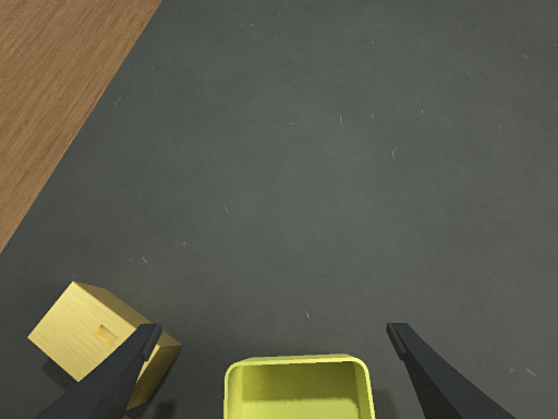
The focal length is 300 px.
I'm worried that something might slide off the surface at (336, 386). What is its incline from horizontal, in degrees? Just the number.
0
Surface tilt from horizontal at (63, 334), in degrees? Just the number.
0
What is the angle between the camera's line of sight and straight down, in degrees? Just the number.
24
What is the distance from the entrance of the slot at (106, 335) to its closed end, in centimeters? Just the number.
0.3
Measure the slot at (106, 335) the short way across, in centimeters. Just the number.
0.6
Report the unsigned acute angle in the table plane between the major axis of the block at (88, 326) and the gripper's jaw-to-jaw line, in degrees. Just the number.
31
